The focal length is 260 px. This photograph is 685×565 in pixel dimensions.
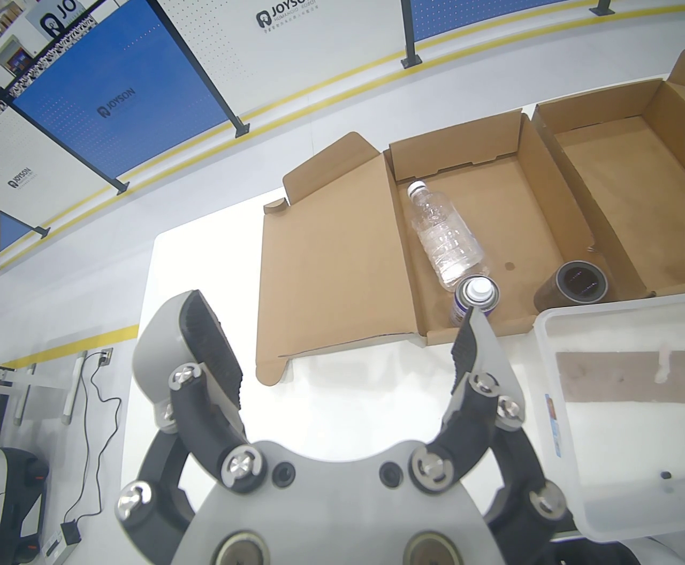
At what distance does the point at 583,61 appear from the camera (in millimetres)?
1384

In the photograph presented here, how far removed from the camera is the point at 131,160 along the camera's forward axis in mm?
2367

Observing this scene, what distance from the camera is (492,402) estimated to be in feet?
0.248

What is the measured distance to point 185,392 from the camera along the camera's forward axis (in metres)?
0.078

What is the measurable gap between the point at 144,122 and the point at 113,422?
234.1 centimetres

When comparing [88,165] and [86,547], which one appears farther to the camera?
[88,165]

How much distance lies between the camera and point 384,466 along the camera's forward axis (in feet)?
0.200

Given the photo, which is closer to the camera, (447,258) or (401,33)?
(447,258)

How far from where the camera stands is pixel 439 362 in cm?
34.6

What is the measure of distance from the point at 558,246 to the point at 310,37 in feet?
7.477

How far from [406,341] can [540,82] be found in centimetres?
205.4

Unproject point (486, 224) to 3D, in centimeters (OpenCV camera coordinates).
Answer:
(23.1, -10.6, 39.0)

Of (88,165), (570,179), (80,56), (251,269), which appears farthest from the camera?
(88,165)

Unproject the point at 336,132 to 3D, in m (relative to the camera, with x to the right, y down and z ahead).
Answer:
(-0.006, -1.140, 1.796)

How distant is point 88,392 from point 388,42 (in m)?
3.200

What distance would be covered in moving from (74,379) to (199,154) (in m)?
2.008

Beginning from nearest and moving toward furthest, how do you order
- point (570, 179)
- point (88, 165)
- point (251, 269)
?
point (570, 179)
point (251, 269)
point (88, 165)

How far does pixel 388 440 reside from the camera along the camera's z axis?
332 millimetres

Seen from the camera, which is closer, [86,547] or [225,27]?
[86,547]

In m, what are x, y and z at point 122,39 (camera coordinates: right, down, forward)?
(-1.457, -1.718, 1.535)

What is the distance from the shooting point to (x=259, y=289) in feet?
1.548

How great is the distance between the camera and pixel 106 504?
1.170 meters

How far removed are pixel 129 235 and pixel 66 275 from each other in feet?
2.658
